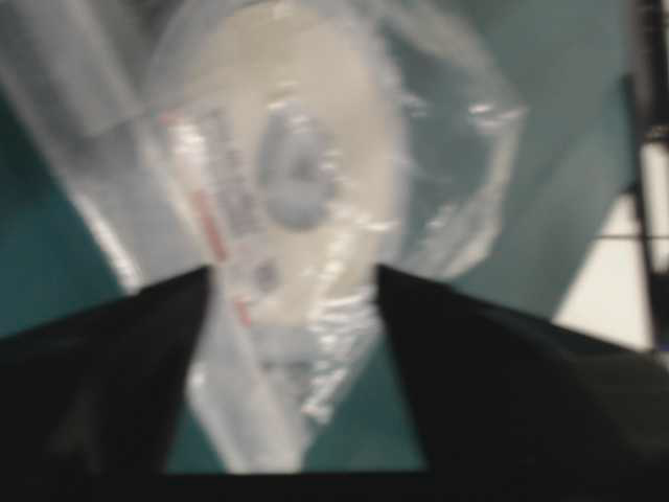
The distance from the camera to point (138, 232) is 235 mm.
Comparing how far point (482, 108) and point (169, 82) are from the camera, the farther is point (482, 108).
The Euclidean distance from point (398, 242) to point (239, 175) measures 128 mm.
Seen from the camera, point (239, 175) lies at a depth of 271 mm.
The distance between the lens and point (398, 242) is 371 mm.
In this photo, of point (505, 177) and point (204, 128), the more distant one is point (505, 177).
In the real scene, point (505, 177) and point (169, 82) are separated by 304 mm, point to point.
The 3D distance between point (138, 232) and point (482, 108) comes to 284 mm.
